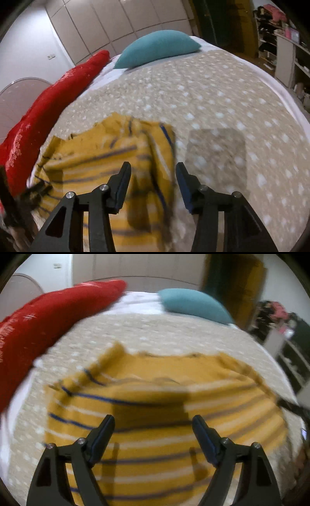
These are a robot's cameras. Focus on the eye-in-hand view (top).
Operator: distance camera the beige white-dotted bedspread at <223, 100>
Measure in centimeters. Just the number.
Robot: 20.9
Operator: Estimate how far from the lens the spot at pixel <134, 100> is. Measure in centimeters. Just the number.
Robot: 31.0
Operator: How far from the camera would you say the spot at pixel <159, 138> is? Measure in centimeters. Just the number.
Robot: 16.6
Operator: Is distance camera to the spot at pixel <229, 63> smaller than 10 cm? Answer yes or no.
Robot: No
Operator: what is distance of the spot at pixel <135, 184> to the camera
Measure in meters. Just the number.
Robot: 0.120
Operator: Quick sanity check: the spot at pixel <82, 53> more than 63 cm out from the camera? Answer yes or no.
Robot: Yes
